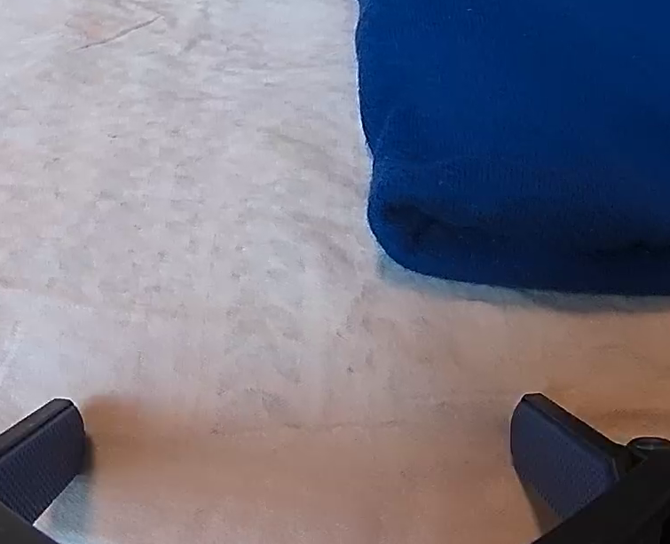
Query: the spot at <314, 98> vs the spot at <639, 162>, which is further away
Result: The spot at <314, 98>
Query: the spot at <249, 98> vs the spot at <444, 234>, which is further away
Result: The spot at <249, 98>
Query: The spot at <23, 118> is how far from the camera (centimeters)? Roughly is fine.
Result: 22cm
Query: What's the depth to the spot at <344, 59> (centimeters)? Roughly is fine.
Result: 25cm
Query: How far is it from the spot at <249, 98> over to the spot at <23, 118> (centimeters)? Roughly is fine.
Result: 9cm
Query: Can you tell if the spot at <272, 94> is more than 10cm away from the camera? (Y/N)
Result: Y
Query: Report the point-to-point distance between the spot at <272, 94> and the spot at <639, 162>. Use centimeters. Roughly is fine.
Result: 13cm
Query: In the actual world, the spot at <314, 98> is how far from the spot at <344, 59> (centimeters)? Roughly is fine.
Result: 3cm
